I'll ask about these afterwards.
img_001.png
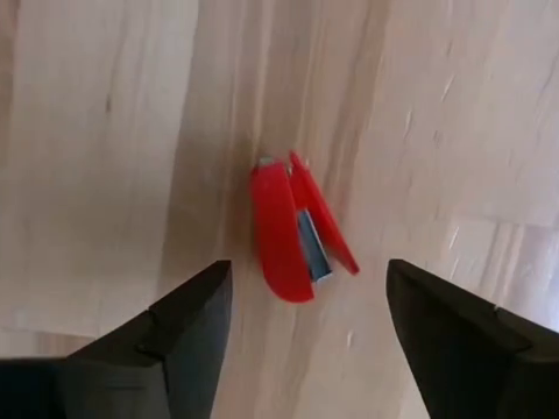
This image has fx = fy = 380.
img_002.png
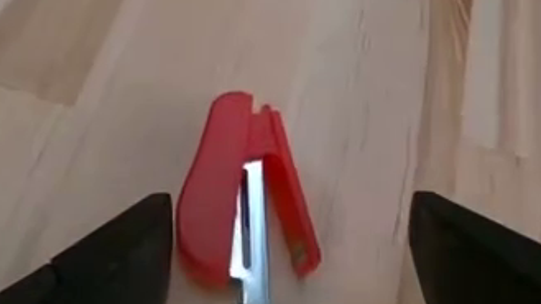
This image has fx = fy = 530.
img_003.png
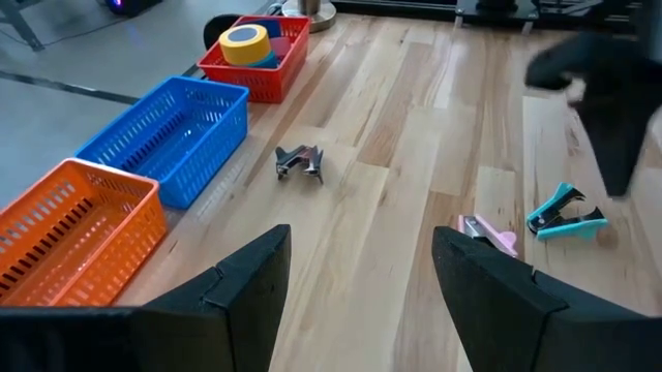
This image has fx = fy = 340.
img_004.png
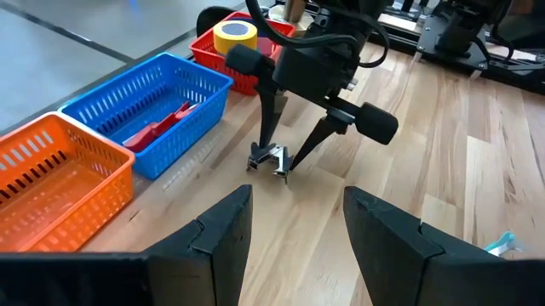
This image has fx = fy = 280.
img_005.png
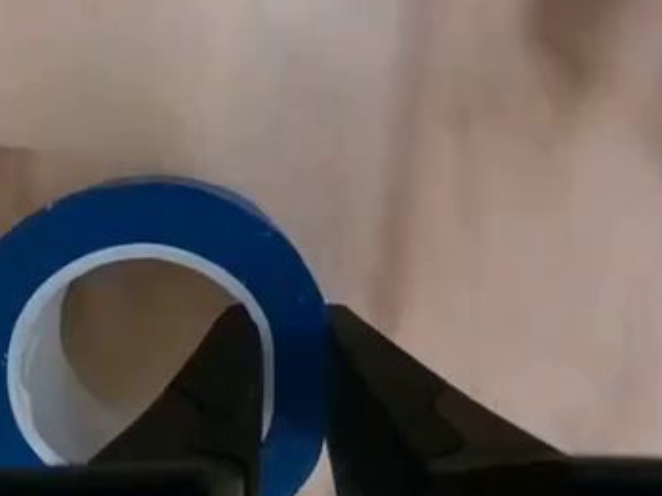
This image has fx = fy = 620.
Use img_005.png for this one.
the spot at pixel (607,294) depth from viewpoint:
129 mm
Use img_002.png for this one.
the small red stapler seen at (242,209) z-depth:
109 mm
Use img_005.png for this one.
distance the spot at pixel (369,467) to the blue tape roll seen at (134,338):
63 mm
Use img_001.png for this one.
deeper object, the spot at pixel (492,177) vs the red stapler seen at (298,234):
The spot at pixel (492,177)
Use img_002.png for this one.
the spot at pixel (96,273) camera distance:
71 mm
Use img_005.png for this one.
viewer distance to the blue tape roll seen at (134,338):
120 mm
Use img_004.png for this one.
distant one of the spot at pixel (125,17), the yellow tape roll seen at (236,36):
The spot at pixel (125,17)
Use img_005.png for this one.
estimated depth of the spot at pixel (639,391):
133 mm
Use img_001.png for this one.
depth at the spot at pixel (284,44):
109 mm
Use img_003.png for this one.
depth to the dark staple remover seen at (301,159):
353 mm
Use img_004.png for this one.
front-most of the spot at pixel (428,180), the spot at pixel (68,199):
The spot at pixel (68,199)
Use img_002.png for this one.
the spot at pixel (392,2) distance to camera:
152 mm
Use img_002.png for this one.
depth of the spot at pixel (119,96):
131 mm
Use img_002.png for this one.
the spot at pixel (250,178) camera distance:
111 mm
